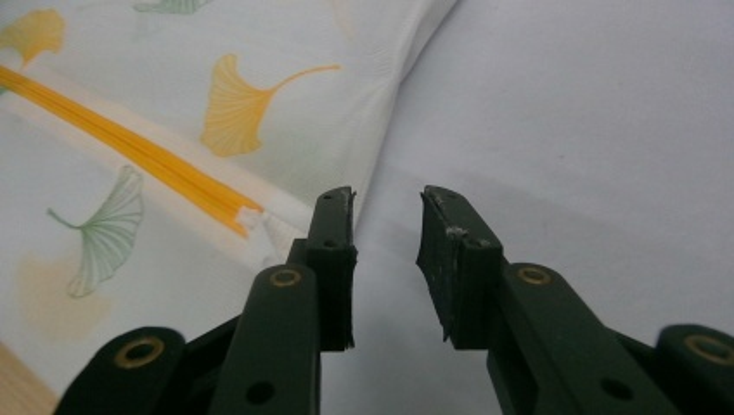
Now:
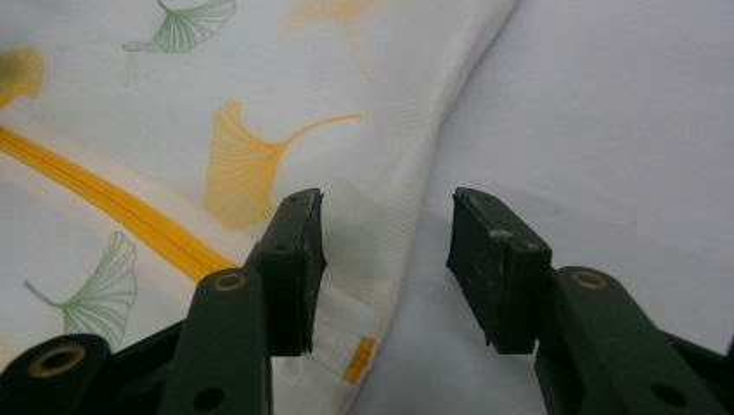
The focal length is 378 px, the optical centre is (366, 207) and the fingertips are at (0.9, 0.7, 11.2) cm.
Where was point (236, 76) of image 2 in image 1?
[233, 34]
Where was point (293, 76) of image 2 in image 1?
[282, 34]
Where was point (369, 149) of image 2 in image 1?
[342, 95]
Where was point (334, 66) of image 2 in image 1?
[317, 25]
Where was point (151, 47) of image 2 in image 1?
[159, 9]
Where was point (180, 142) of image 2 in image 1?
[183, 90]
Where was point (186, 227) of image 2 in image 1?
[185, 159]
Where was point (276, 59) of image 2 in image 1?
[268, 19]
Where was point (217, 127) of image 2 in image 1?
[215, 76]
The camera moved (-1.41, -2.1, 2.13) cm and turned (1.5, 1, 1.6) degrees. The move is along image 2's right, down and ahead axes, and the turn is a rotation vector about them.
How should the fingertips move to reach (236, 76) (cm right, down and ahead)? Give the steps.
Match in image 1: (233, 34)
Lens distortion: small, but the shift is too small to rely on once the turn is undone
Estimated depth ≈ 15.6 cm
Right of the camera = (x − centre x) × depth / focal length = (236 − 366) × 15.6 / 378 = -5.4 cm
Down from the camera = (y − centre y) × depth / focal length = (76 − 207) × 15.6 / 378 = -5.4 cm
Offset = (right, down, depth) − fingertips = (-5.4, -5.4, 15.6) − (0.9, 0.7, 11.2) = (-6.3, -6.1, 4.4) cm
If I closed now, would that point be between the fingertips? no
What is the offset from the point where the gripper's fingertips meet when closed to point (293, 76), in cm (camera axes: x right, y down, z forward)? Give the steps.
Match in image 1: (282, 34)
Lens distortion: small, but the shift is too small to rely on once the turn is undone
Estimated depth ≈ 15.0 cm
Right of the camera = (x − centre x) × depth / focal length = (293 − 366) × 15.0 / 378 = -2.9 cm
Down from the camera = (y − centre y) × depth / focal length = (76 − 207) × 15.0 / 378 = -5.2 cm
Offset = (right, down, depth) − fingertips = (-2.9, -5.2, 15.0) − (0.9, 0.7, 11.2) = (-3.8, -5.9, 3.8) cm
If I closed now, would that point be between the fingertips? no
